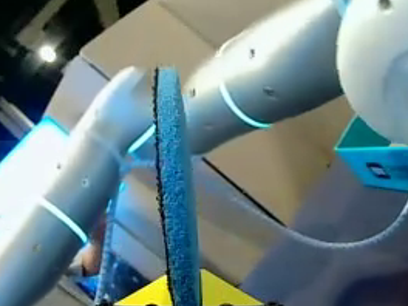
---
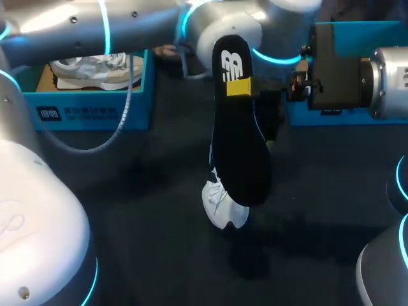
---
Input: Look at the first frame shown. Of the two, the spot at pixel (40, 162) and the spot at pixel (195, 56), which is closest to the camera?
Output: spot at pixel (40, 162)
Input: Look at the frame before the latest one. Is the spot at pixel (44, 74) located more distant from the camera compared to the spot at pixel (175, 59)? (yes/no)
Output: Yes
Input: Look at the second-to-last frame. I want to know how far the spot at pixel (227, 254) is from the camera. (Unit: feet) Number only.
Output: 6.7
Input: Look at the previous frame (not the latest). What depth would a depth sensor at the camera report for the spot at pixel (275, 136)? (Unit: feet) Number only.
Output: 6.9
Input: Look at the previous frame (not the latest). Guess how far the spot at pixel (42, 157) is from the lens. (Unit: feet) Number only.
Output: 5.6
